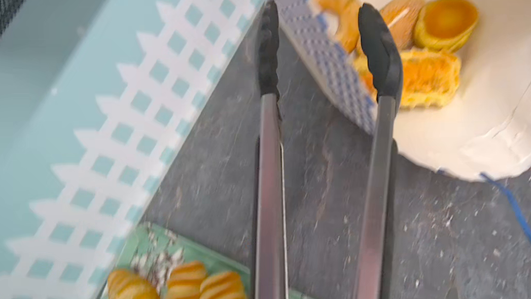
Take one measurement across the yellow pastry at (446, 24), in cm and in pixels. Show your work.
Actual size ≈ 6.8 cm
Opposite edges: (418, 15), (471, 32)
Size in pixels = √((471 - 418)² + (32 - 15)²) = 56 px
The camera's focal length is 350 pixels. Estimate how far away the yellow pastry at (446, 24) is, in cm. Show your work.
Depth = focal length × actual size / size in pixels = 350 × 6.8 / 56 = 42.5 cm
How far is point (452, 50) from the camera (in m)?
0.431
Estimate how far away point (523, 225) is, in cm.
35.9
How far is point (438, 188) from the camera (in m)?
0.414
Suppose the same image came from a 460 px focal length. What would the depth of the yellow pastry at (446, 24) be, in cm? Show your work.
Depth = focal length × actual size / size in pixels = 460 × 6.8 / 56 = 55.9 cm
